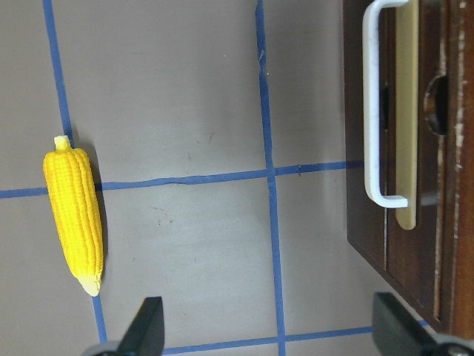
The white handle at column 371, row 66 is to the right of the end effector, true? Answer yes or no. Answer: Yes.
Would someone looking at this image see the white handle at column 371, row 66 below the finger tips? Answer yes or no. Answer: No.
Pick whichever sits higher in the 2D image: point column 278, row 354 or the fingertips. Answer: The fingertips.
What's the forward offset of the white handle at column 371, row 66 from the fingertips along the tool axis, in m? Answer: 0.124
